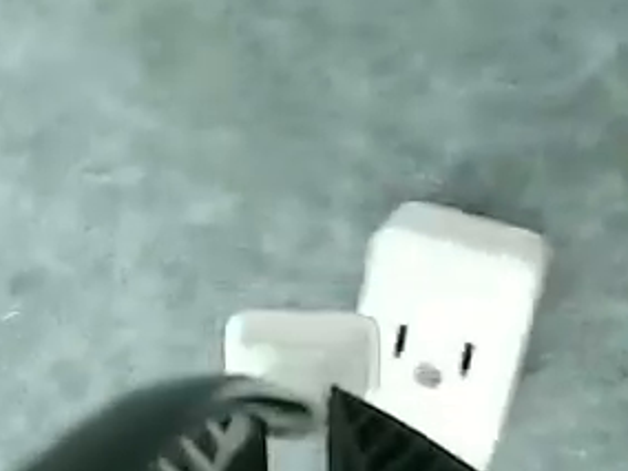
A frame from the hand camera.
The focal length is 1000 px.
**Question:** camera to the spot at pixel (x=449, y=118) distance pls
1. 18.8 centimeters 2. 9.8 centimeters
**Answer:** 1

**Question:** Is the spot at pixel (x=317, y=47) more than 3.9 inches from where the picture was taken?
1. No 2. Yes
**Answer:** 2

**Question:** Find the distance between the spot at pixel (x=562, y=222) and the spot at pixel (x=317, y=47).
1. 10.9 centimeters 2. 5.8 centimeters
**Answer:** 2

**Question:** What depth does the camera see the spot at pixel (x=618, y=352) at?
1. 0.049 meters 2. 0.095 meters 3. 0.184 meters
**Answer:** 3

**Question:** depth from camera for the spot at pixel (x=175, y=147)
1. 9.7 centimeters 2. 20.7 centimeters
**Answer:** 2

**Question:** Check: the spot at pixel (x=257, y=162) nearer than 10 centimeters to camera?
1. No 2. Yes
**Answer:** 1

